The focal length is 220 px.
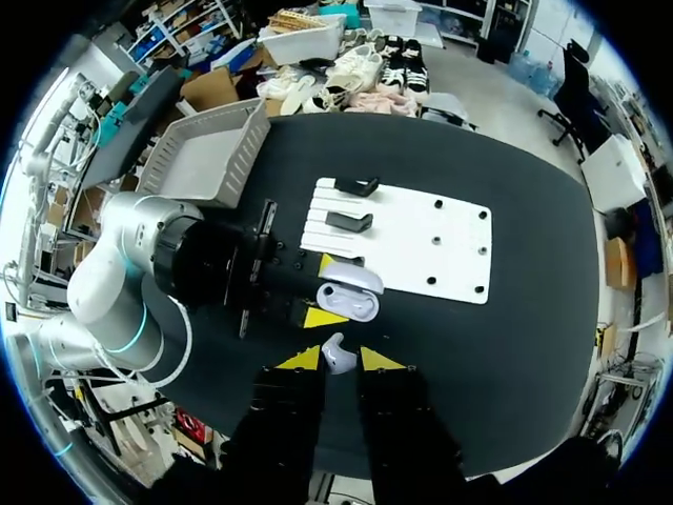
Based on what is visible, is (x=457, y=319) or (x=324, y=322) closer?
(x=324, y=322)

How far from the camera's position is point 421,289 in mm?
303

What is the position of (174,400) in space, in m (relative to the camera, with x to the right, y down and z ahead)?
(-0.389, 0.317, 0.332)

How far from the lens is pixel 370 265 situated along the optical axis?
12.54 inches

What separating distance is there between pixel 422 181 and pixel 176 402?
2.271 feet

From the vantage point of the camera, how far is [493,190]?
0.318m

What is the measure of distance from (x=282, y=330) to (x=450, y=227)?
0.307m

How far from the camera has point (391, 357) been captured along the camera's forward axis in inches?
11.78

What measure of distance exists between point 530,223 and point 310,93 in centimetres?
82.6

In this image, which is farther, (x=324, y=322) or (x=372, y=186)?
(x=372, y=186)

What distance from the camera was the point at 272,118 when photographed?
416 mm

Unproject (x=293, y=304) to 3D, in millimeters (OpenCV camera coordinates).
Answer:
(-40, 34, 184)

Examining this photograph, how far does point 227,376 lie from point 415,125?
595 millimetres

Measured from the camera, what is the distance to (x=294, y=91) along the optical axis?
68.8 cm

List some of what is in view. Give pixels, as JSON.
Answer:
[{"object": "earbud", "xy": [334, 352]}]

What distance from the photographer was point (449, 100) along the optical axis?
1.180m

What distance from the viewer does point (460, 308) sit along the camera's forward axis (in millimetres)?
296
